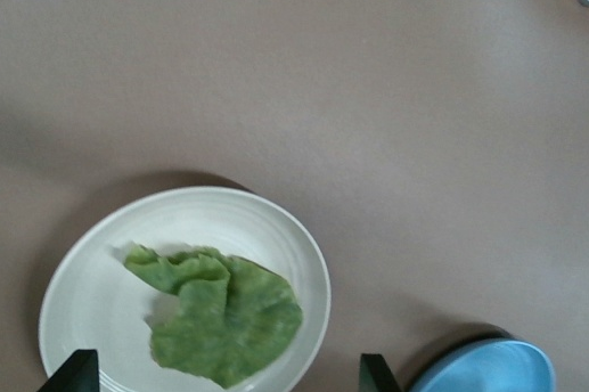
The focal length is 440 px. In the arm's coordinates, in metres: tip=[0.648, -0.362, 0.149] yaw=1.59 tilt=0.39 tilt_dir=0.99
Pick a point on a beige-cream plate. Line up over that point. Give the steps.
Beige-cream plate: at (83, 284)
Where the gripper would land: (171, 242)
Offset right in the picture ≈ -0.057 m
Offset up in the picture ≈ -0.019 m
Picture right, in the arm's axes = (cos(yaw), sin(yaw)) = (cos(1.59), sin(1.59)) = (-0.019, 1.000)
Picture up, in the arm's axes = (-sin(yaw), cos(yaw)) = (-1.000, -0.019)
Move = offset right * picture right + offset up * picture up = -0.057 * (-0.019, 1.000) + (-0.019) * (-1.000, -0.019) = (0.020, -0.057) m
Target = tip + move = (0.648, -0.362) + (0.020, -0.057) = (0.668, -0.419) m
Length of the move = sqrt(0.020^2 + (-0.057)^2) = 0.060 m
Lined up already (within 0.02 m)? 0.060 >= 0.02, so no
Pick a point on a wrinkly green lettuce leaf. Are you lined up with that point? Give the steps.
Wrinkly green lettuce leaf: at (227, 318)
Where the gripper would land: (171, 242)
Offset right in the picture ≈ 0.033 m
Offset up in the picture ≈ -0.061 m
Picture right, in the arm's axes = (cos(yaw), sin(yaw)) = (cos(1.59), sin(1.59)) = (-0.019, 1.000)
Picture up, in the arm's axes = (-sin(yaw), cos(yaw)) = (-1.000, -0.019)
Move = offset right * picture right + offset up * picture up = 0.033 * (-0.019, 1.000) + (-0.061) * (-1.000, -0.019) = (0.060, 0.034) m
Target = tip + move = (0.648, -0.362) + (0.060, 0.034) = (0.708, -0.328) m
Length of the move = sqrt(0.060^2 + 0.034^2) = 0.069 m
Lined up (within 0.02 m)? 0.069 >= 0.02, so no
